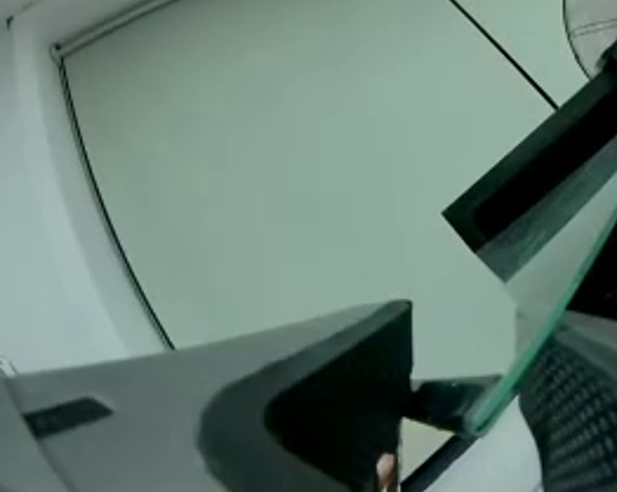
Q: what depth is pixel column 408, row 231 at
Reply in plain English.
A: It's about 117 centimeters away.
Q: what depth is pixel column 156, row 158 at
Reply in plain English.
A: It's about 129 centimeters away.
Q: what depth is pixel column 361, row 274 at
Reply in plain English.
A: It's about 117 centimeters away.
Q: what depth is pixel column 453, row 281 at
Reply in plain English.
A: It's about 114 centimeters away.
